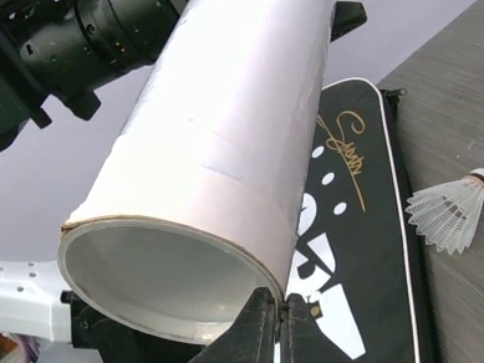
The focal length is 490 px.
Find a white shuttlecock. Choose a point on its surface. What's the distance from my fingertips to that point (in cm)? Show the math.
Where the fingertips would meet: at (276, 303), depth ≈ 14.9 cm
White shuttlecock: at (446, 210), depth ≈ 40.3 cm
Ahead = object depth − fingertip depth = 40.3 − 14.9 = 25.4 cm
Right of the fingertips ≈ 13.6 cm
Down from the fingertips ≈ -4.6 cm
Distance = √(ahead² + right² + down²) = √(25.4² + 13.6² + (-4.6)²) = 29.2 cm
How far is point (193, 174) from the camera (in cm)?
12.8
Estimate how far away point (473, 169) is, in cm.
46.4
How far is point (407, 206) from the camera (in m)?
0.42
